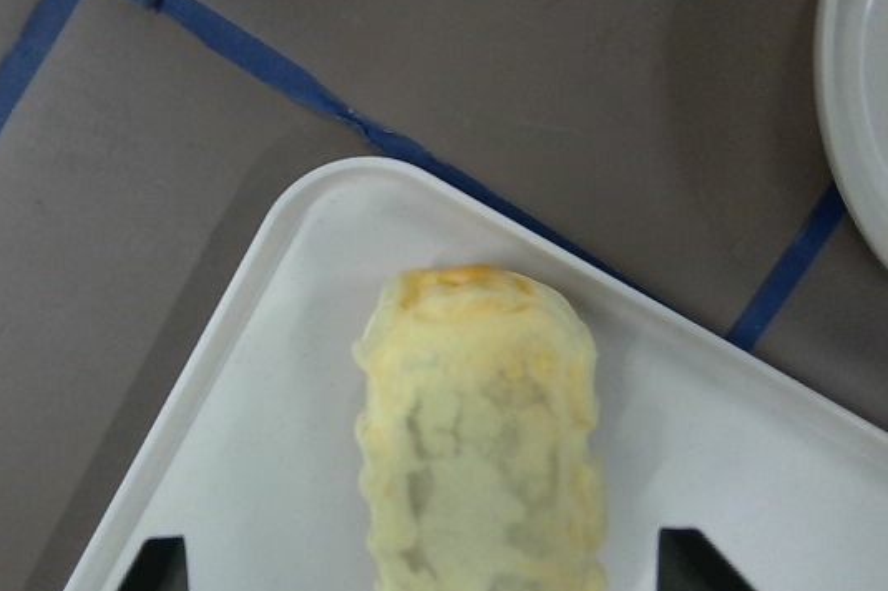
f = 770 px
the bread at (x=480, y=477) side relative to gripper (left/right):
right
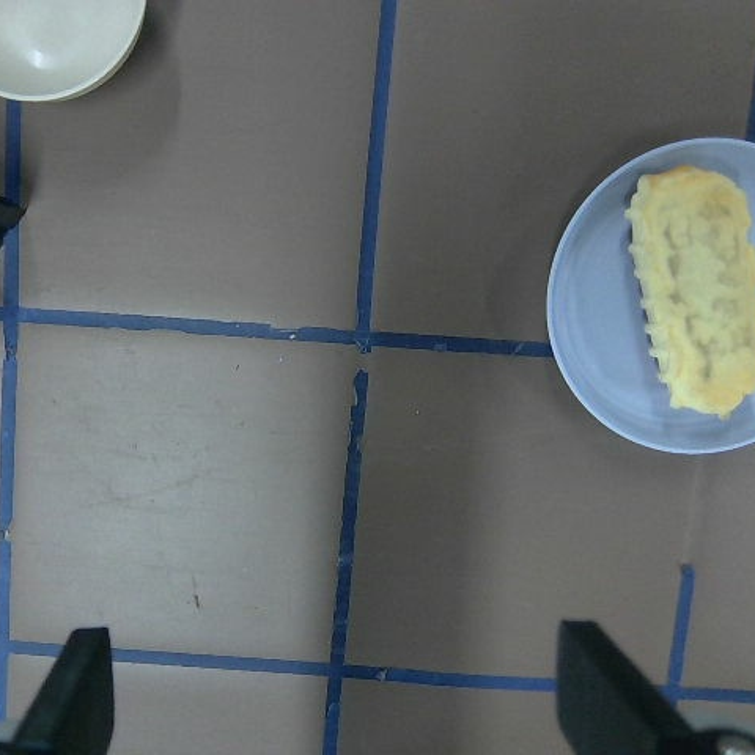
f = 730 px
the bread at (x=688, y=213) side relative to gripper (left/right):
right
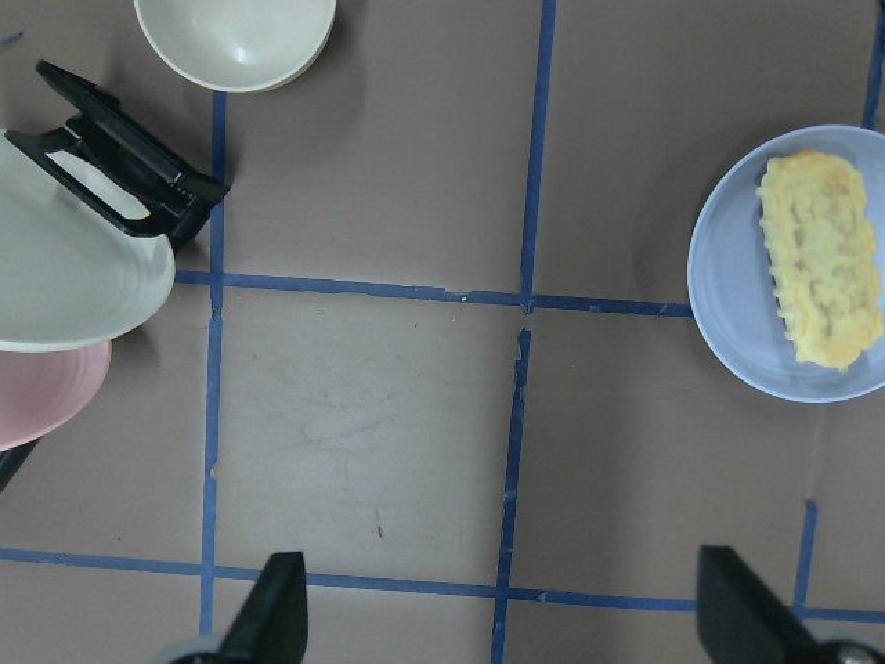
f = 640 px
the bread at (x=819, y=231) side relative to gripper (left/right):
right
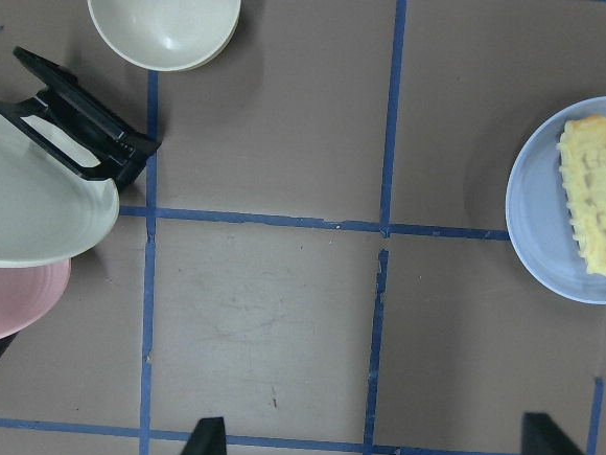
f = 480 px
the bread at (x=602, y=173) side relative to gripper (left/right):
right
